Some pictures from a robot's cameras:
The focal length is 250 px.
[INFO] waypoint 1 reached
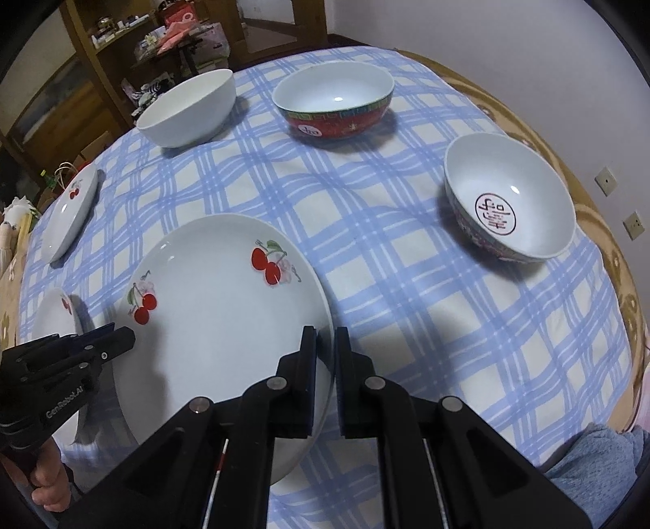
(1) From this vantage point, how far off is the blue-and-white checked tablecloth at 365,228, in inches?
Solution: 6.6 inches.
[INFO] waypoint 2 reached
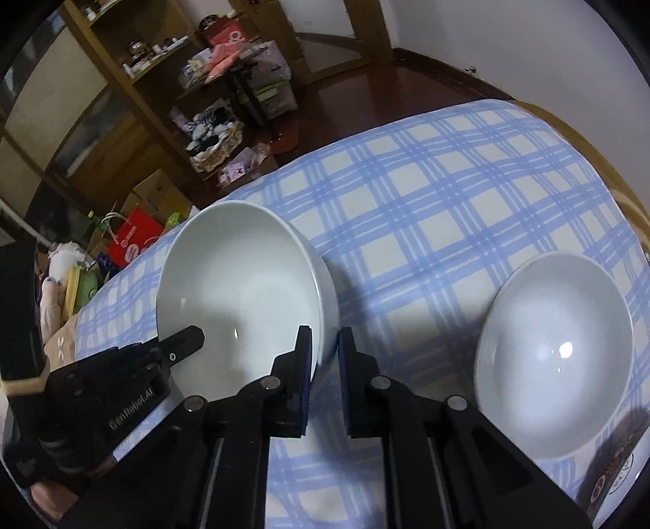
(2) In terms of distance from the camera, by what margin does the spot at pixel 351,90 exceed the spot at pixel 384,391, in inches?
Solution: 45.7 inches.
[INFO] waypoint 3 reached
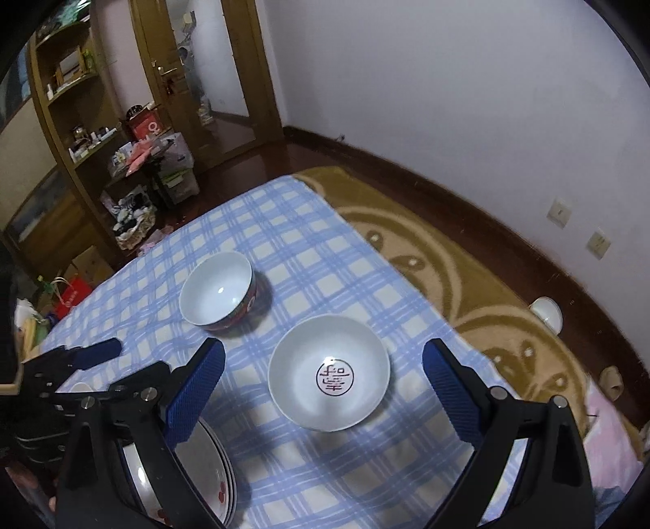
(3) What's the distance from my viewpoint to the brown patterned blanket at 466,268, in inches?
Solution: 13.1 inches.
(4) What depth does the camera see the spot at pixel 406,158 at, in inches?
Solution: 45.7 inches.
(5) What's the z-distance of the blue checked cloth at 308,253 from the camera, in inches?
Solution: 14.6 inches.
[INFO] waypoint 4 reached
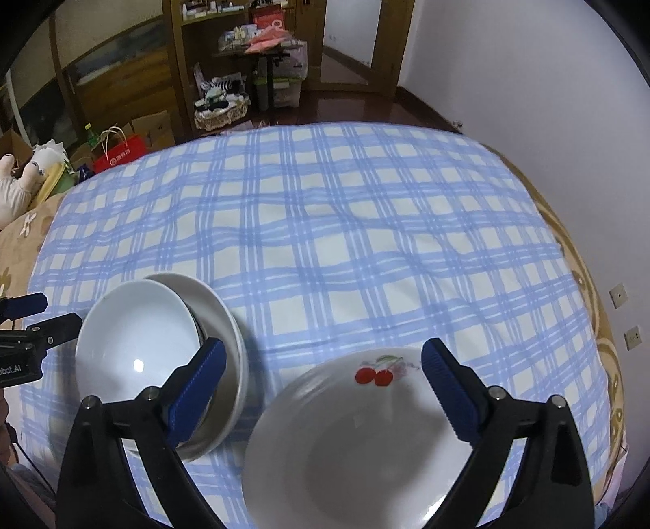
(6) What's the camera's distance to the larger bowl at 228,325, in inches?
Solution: 5.8 inches.
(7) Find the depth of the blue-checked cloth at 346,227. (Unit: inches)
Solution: 9.4 inches.
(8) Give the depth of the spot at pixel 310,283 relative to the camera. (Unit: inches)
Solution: 8.4 inches.
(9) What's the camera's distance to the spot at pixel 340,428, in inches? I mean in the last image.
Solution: 6.0 inches.
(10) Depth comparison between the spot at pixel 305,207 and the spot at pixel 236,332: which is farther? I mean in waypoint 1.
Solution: The spot at pixel 305,207.
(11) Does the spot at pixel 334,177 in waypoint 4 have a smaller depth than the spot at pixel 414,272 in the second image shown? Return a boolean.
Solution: False
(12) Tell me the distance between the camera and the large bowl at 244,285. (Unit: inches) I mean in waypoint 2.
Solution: 7.2 inches.
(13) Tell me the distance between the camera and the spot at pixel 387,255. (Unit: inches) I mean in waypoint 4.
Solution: 8.9 inches.
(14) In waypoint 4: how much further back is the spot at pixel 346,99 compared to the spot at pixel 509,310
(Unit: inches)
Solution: 52.3 inches.
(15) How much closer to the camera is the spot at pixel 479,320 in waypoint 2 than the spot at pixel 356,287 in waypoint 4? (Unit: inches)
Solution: 2.9 inches.
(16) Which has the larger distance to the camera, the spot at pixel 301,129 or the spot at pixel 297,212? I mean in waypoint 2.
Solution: The spot at pixel 301,129.
